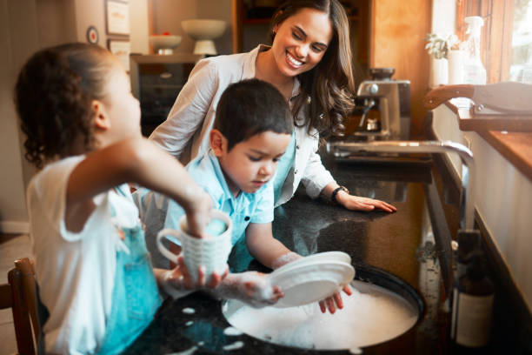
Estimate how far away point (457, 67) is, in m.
2.537
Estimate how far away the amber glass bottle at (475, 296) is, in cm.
70.6
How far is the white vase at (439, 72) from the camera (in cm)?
302.0
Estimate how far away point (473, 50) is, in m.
2.143
